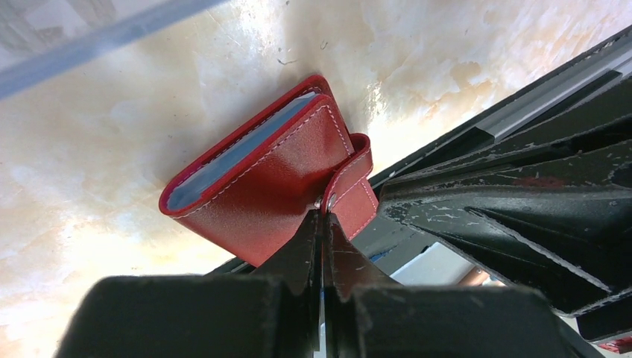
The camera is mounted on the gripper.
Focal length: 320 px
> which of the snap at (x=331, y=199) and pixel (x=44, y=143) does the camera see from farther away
The snap at (x=331, y=199) is further.
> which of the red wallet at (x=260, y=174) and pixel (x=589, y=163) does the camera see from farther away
The red wallet at (x=260, y=174) is further.
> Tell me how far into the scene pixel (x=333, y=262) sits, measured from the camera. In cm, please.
Roughly 8.6 cm from the viewpoint.
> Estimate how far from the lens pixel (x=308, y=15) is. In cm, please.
The depth is 11.1 cm.
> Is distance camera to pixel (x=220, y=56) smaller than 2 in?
No
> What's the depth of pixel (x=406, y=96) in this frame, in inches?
That's 6.6 in.
